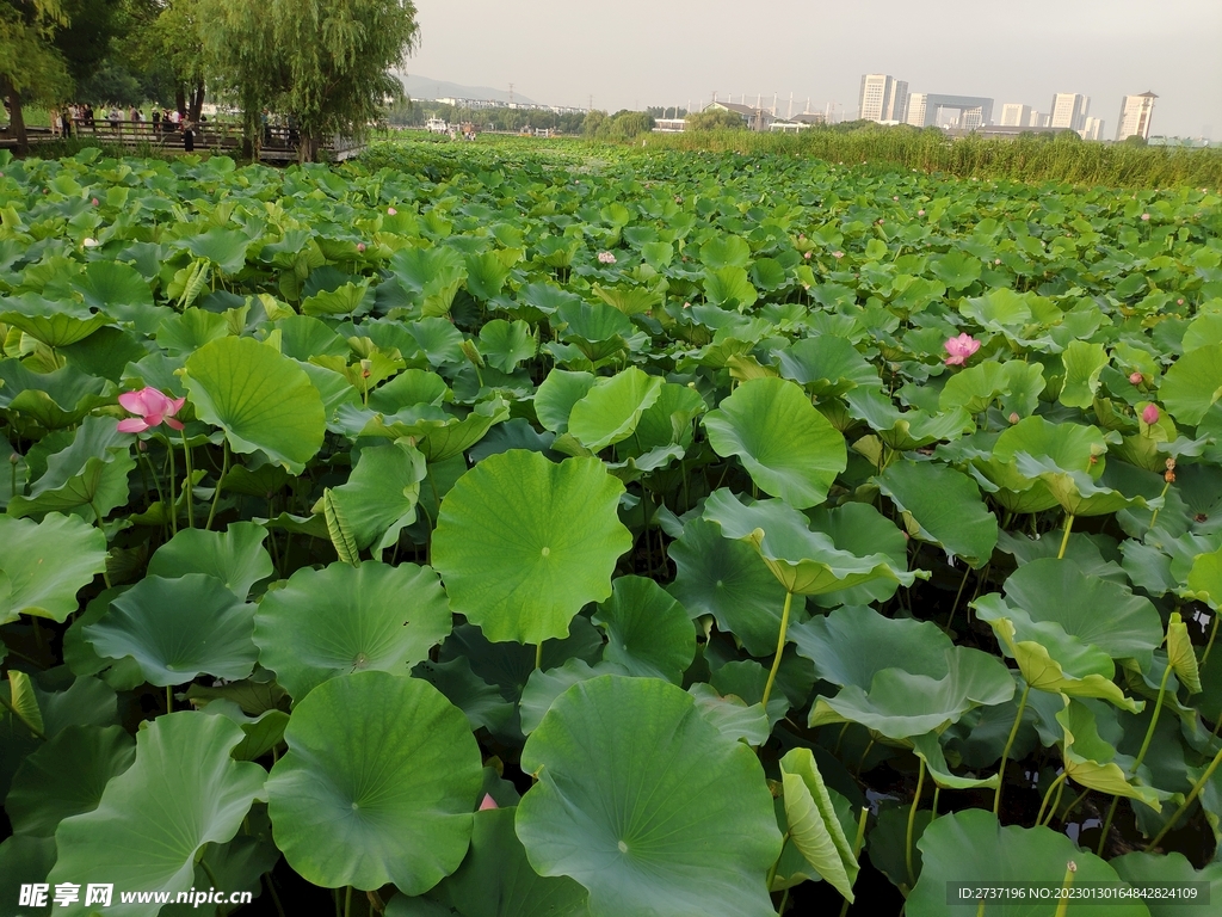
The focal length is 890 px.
Prompt: Compared with the spot at pixel column 1183, row 385, is the large green lotus leaf at column 374, row 783 closer to the camera? True or false?
Response: True.

Prompt: distance camera the spot at pixel column 652, row 629
Use m.
Response: 1.92

Prompt: Find out if the green stem at column 912, row 824 is farther than 3.6 metres from the camera
True or false?
Response: False.

Prompt: Distance of the spot at pixel column 217, row 546 from the lens (m)?
Response: 1.99

